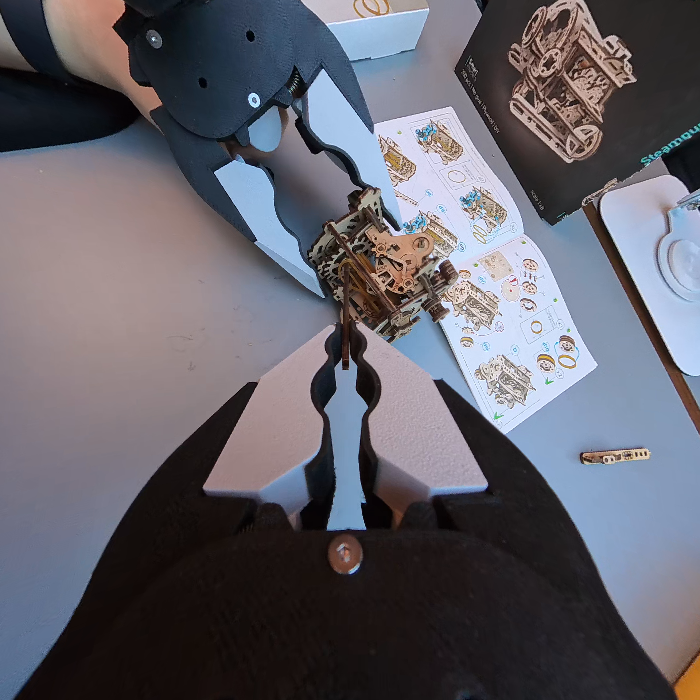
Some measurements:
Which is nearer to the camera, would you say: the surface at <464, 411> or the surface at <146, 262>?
The surface at <464, 411>.
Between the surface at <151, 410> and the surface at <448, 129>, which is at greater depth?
The surface at <448, 129>.
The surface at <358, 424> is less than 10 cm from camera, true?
No.
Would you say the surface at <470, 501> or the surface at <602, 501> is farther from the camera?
The surface at <602, 501>.
